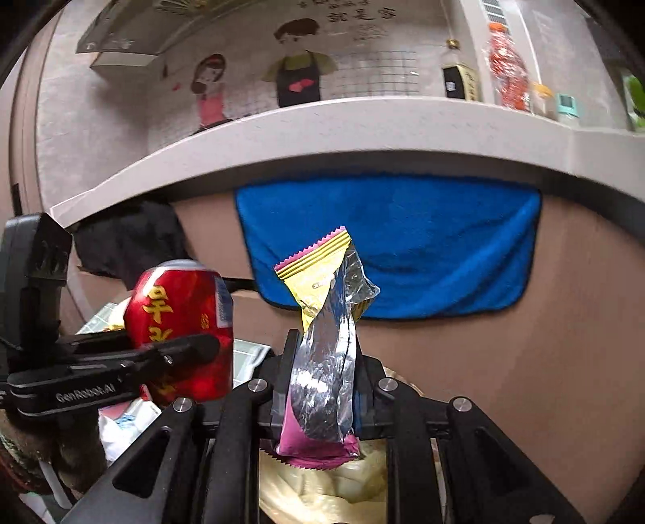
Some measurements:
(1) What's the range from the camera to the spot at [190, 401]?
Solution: approximately 6.8 cm
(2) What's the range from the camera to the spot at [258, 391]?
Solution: approximately 7.6 cm
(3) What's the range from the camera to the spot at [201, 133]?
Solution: approximately 23.7 cm
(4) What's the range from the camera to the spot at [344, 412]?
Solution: approximately 7.4 cm
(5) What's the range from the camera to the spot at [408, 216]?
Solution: approximately 23.6 cm
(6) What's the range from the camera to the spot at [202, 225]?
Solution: approximately 32.7 cm
